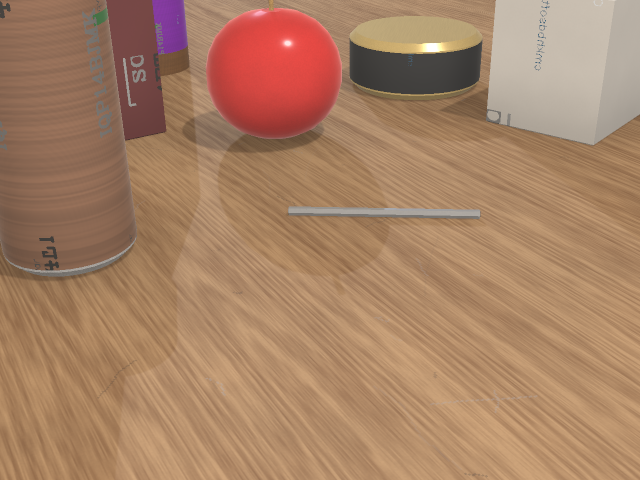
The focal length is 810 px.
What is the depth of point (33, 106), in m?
0.280
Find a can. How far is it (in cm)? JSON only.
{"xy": [415, 57], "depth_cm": 48.7}
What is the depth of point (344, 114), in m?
0.482
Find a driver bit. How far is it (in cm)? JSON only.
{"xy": [384, 212], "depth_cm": 35.5}
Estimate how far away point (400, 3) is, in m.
0.765
